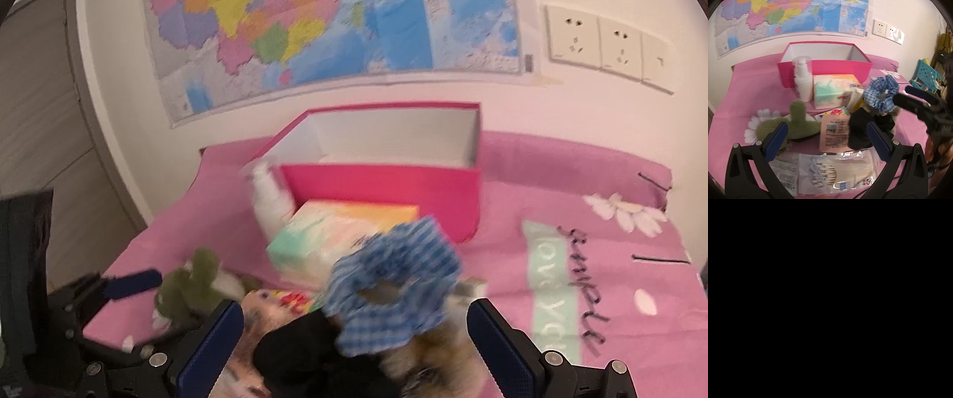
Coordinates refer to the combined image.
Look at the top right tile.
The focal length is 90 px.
[request] Figure out whether the spot at x=796, y=93 or the spot at x=821, y=166 is nearer the camera. Tell me briefly.
[reply] Should be the spot at x=821, y=166.
[request] Figure out whether the spot at x=770, y=143 or the spot at x=890, y=96 is nearer the camera. Tell me briefly.
[reply] Should be the spot at x=770, y=143.
[request] Figure out whether the green plush toy at pixel x=793, y=125 or the spot at x=828, y=116 is nearer the camera. Tell me briefly.
[reply] Should be the green plush toy at pixel x=793, y=125.
[request] Has the spot at x=837, y=154 got more than 0.4 m of space between it and the camera? Write 1 for yes and 0 for no.
[reply] 0
[request] From this vantage point, how far off is the spot at x=797, y=129? No need to be exact. Tell me briefly.
[reply] Estimated at 0.14 m.
[request] Taking depth into account, what's the distance between the green plush toy at pixel x=793, y=125 and the spot at x=821, y=166? No need to be exact. Tell me briefly.
[reply] It's about 0.09 m.
